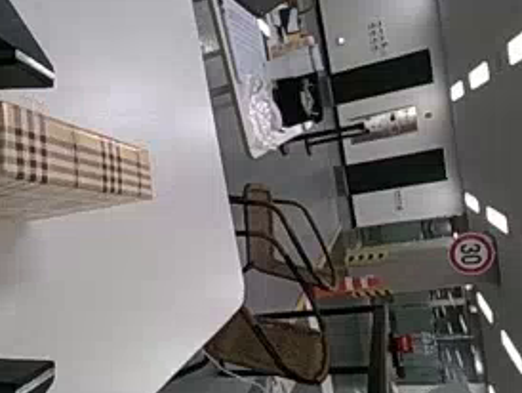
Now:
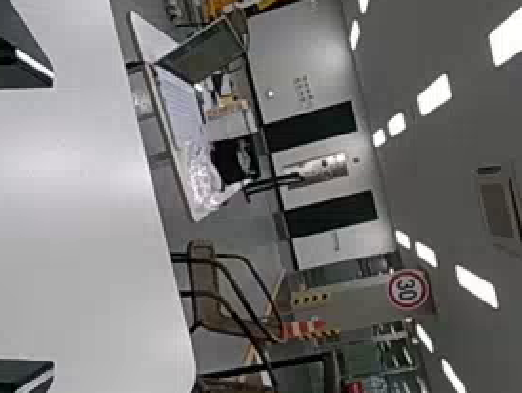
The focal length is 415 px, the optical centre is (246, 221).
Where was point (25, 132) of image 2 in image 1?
[86, 29]
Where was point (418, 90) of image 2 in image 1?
[509, 36]
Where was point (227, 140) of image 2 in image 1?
[291, 78]
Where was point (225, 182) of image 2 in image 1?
[286, 123]
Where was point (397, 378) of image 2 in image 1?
[449, 345]
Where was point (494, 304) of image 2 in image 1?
out of view
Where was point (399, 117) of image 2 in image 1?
[482, 67]
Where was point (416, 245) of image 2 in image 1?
[486, 209]
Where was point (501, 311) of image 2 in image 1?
out of view
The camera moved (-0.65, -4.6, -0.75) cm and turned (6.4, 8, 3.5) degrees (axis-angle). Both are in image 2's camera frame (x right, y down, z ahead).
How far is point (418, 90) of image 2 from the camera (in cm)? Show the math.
Match in image 1: (509, 36)
Lens distortion: small
With the camera's turn undone = (509, 36) rotated by (-6.4, -8, -3.5) degrees = (416, 88)
Disparity in x = 416 - 418 = -2 px, too small to triangulate
Depth by eye ≈ 564.6 cm
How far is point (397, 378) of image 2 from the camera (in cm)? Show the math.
Match in image 1: (449, 345)
Lens distortion: small
With the camera's turn undone = (449, 345) rotated by (-6.4, -8, -3.5) degrees = (396, 378)
Disparity in x = 396 - 397 = -1 px, too small to triangulate
Depth by eye ≈ 1080.7 cm
